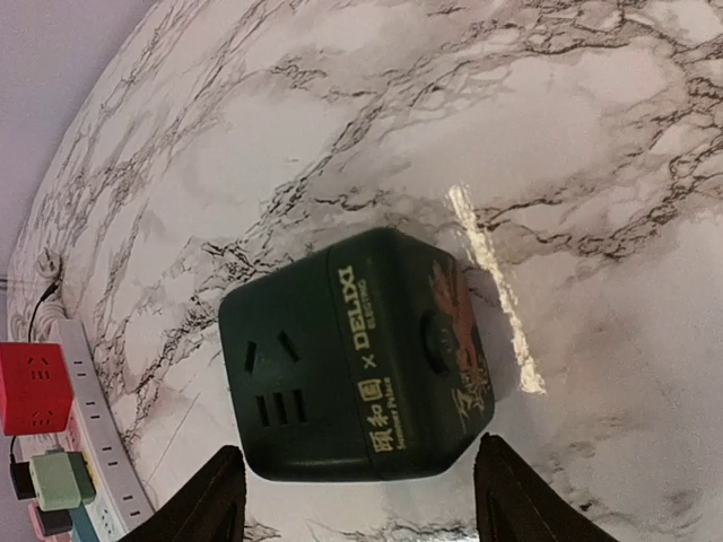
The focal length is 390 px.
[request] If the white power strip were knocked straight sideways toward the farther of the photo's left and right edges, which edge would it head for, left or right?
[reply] right
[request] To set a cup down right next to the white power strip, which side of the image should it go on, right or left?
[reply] left
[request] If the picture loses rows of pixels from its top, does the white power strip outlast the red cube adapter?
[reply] yes
